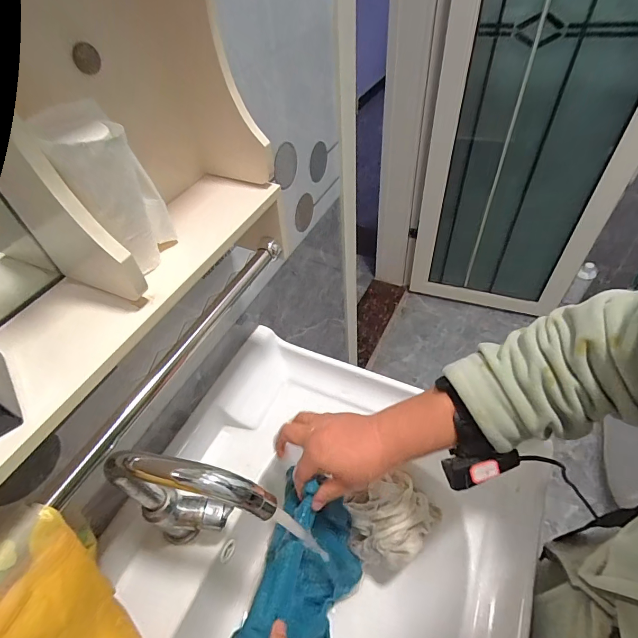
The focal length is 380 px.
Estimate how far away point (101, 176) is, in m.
0.264
